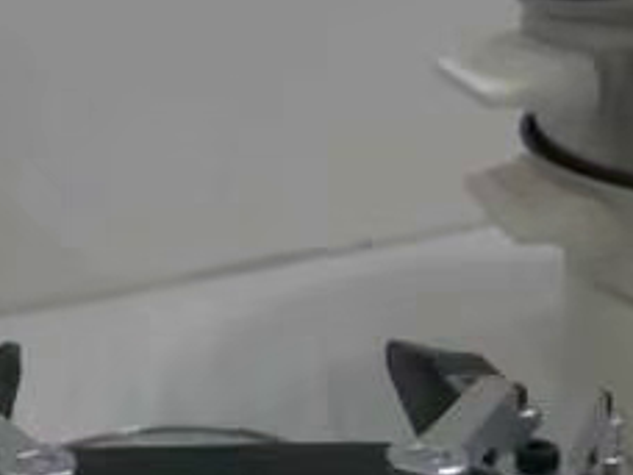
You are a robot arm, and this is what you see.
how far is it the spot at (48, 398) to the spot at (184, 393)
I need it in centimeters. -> Approximately 9.7 cm.
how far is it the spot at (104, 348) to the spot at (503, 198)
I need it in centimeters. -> Approximately 35.1 cm.
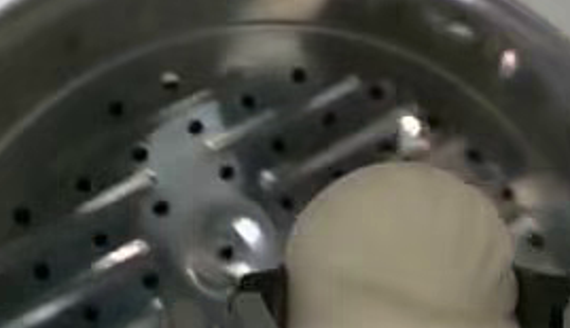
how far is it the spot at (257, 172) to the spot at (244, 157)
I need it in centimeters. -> Approximately 0.8 cm.
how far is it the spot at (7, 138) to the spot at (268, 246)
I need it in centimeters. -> Approximately 10.9 cm.
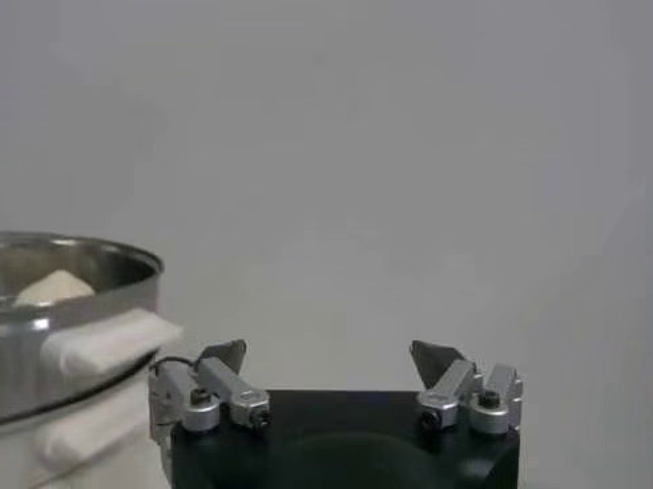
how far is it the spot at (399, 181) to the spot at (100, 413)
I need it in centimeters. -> Approximately 37.7 cm.
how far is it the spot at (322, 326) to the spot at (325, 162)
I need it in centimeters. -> Approximately 20.7 cm.
